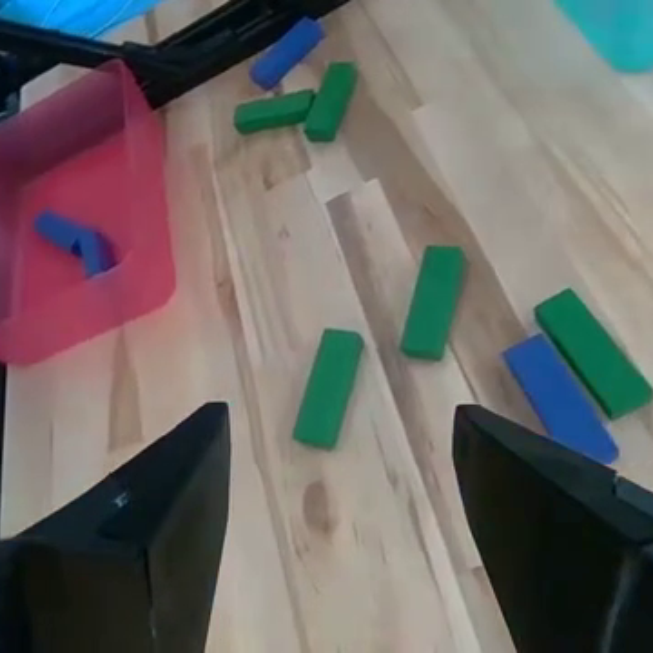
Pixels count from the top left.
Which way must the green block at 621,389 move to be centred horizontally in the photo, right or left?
left
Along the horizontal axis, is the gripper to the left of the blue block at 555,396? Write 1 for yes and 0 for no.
1
